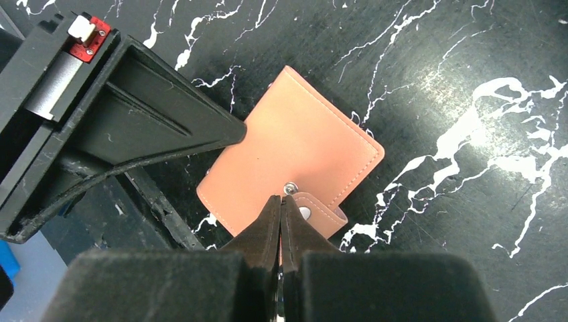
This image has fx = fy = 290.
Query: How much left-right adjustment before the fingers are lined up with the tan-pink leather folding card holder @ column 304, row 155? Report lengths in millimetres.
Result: 14 millimeters to the right.
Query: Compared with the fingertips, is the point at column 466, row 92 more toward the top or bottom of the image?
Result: Top.
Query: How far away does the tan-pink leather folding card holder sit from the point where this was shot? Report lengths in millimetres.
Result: Approx. 165 millimeters.
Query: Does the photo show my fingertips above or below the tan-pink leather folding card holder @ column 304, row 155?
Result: Below.
